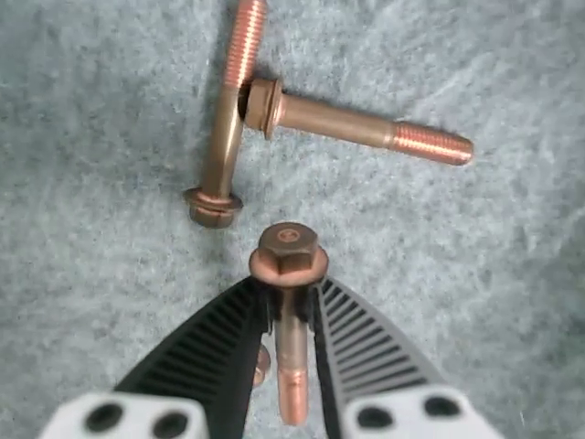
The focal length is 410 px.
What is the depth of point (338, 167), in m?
0.145
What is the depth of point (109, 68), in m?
0.136
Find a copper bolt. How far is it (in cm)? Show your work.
Location: (272, 109)
Endpoints: (248, 106), (457, 135)
Apparent size = sqrt((457 - 248)^2 + (135 - 106)^2) = 211 px
True size ≈ 6.9 cm
Distance = focal length * true size / apparent size = 410 * 6.9 / 211 = 13.4 cm
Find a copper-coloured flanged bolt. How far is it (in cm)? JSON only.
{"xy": [289, 261], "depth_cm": 11.1}
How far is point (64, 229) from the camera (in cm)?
16.0
